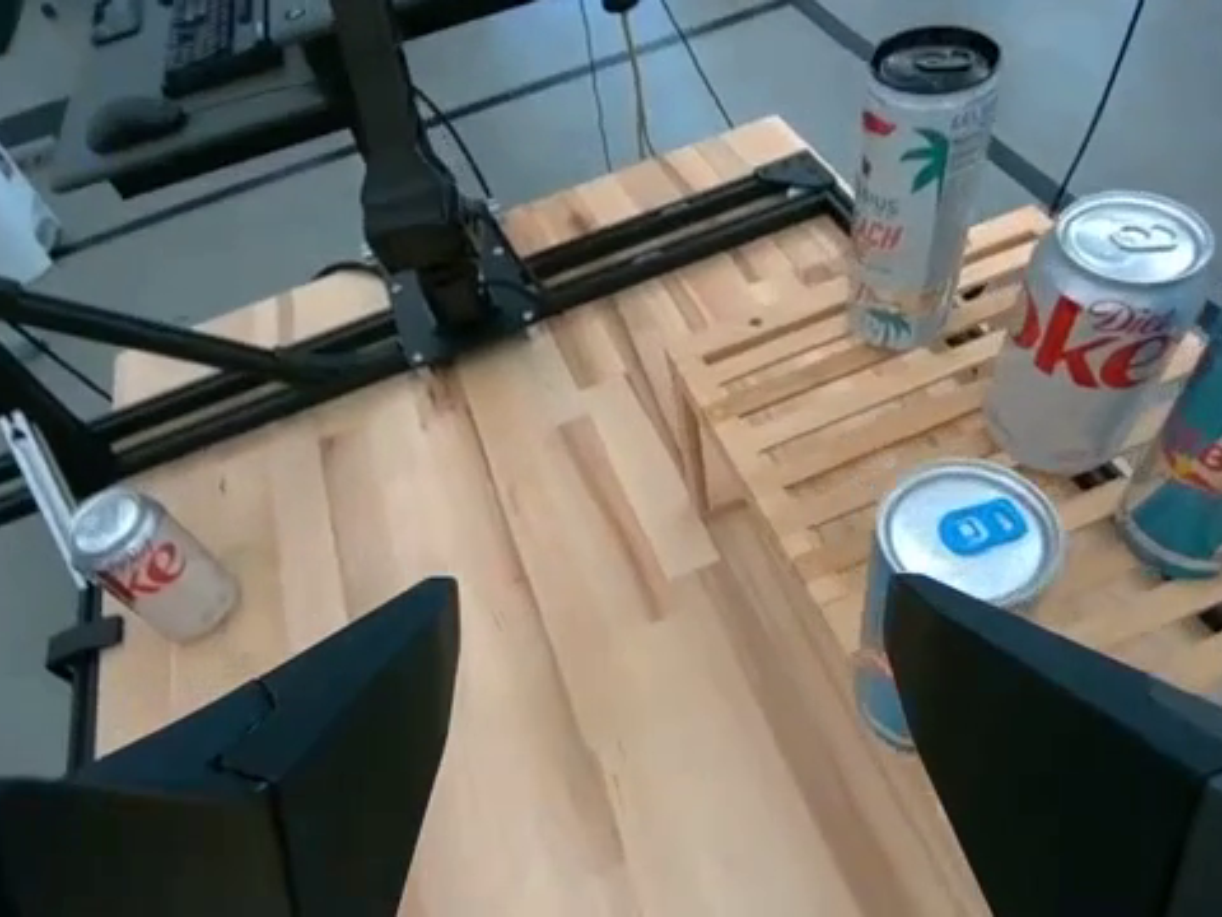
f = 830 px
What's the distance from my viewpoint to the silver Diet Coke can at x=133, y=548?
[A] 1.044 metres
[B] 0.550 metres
[B]

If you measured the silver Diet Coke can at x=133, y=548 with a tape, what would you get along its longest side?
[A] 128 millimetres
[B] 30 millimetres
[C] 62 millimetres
[A]

